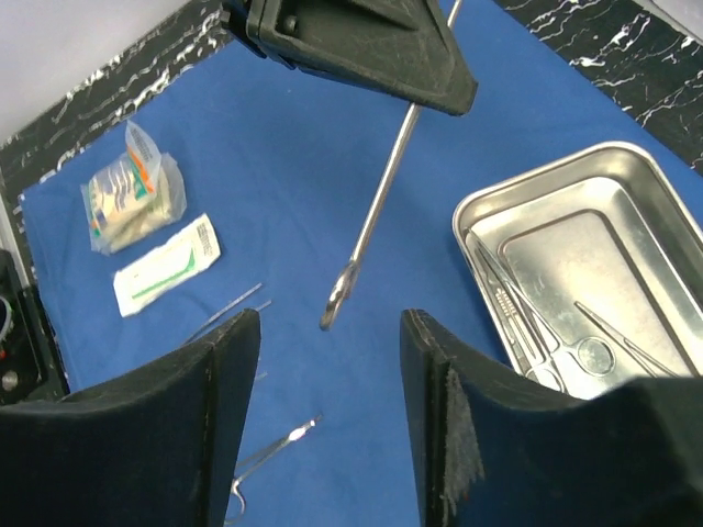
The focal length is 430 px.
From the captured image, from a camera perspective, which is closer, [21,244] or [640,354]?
[640,354]

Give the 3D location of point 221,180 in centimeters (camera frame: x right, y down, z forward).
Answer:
(-14.4, -9.6, 47.5)

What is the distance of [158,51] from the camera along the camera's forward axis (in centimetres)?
57.8

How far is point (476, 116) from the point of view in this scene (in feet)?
1.385

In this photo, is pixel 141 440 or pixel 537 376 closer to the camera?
pixel 141 440

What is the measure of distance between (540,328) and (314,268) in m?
0.206

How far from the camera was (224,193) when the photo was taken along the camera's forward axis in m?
0.469

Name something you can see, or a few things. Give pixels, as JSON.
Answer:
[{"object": "slender steel instrument", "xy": [380, 209]}]

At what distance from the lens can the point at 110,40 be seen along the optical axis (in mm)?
597

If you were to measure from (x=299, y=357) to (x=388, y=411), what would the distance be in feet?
0.305

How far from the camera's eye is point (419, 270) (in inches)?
15.32

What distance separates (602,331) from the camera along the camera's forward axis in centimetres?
33.9

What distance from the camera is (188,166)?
493 millimetres

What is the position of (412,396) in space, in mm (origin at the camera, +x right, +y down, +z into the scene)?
(18, 38, 126)

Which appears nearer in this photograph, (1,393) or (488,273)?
(488,273)

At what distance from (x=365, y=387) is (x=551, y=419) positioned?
0.338 m

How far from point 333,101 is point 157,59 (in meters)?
0.279

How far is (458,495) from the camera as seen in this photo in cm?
7.8
